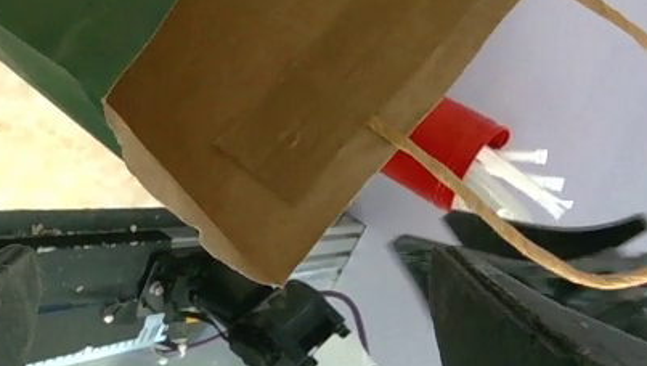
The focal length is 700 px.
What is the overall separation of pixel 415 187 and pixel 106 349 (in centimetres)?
35.2

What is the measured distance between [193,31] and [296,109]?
0.170 ft

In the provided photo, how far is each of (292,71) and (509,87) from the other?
68.7 cm

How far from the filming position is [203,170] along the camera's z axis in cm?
23.9

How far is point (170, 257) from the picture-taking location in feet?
2.132

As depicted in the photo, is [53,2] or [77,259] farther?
[77,259]

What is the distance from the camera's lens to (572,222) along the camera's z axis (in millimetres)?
856

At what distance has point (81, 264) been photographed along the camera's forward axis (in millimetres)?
555

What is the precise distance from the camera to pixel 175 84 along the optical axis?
251mm

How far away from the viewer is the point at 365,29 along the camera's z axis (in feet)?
0.840

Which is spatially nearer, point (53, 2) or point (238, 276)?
point (53, 2)

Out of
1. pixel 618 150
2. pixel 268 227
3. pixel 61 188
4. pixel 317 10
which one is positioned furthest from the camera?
pixel 618 150

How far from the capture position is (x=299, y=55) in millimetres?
254

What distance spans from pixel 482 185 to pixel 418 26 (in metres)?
0.457

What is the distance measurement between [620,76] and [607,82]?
0.015m

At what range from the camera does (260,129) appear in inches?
9.67

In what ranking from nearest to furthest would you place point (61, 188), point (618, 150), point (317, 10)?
point (317, 10) < point (61, 188) < point (618, 150)

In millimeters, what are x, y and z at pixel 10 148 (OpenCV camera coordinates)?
(-211, -23, 444)

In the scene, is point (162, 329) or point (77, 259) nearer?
point (77, 259)

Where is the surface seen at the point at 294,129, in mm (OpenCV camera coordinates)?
(-11, -19, 245)

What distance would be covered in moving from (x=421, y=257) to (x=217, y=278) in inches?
12.95

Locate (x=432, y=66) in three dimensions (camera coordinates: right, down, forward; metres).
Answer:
(0.037, -0.041, 0.249)

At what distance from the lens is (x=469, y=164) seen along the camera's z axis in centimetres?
70.2
